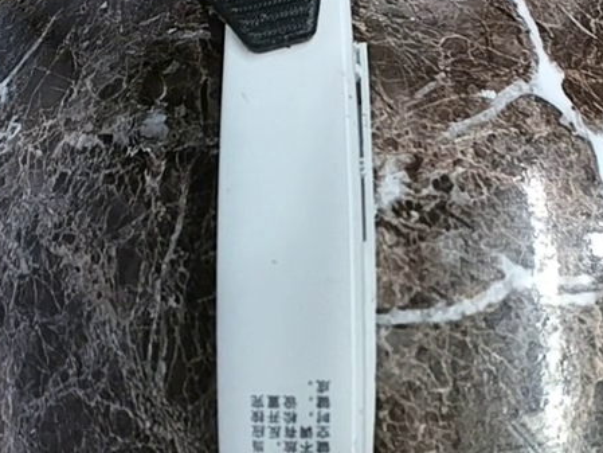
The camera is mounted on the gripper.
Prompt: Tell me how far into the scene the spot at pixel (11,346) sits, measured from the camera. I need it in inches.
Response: Around 5.1 in.

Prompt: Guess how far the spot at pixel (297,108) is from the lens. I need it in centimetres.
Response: About 9.3 cm from the camera.

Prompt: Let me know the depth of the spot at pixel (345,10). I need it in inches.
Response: That's 3.7 in.

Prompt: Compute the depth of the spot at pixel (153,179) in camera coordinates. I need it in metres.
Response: Depth: 0.141 m.

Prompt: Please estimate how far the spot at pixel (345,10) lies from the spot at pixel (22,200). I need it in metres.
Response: Around 0.129 m, point to point.

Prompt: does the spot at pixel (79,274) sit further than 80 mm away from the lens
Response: Yes

